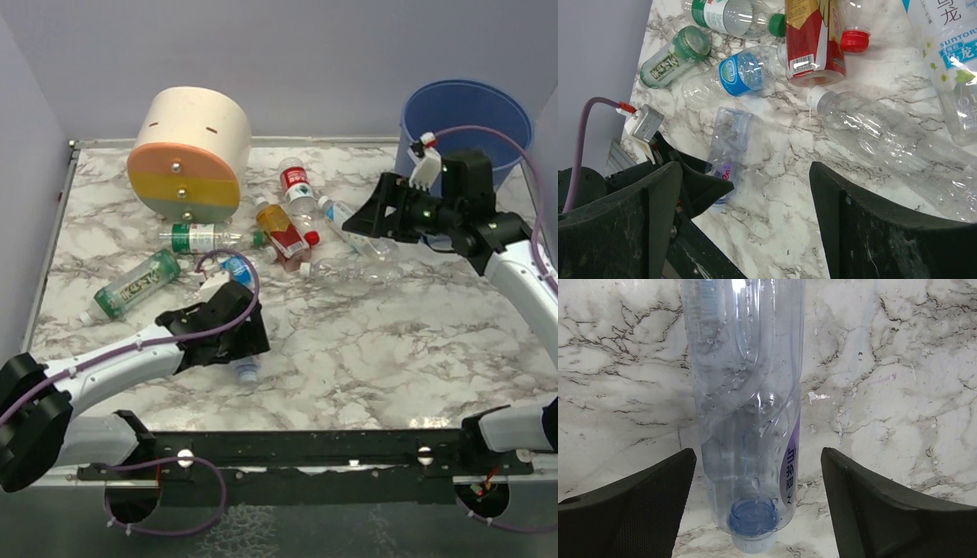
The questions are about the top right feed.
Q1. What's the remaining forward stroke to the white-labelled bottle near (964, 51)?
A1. The white-labelled bottle near (964, 51): 11.4 cm.

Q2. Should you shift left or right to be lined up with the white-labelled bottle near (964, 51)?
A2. Pretty sure it's right.

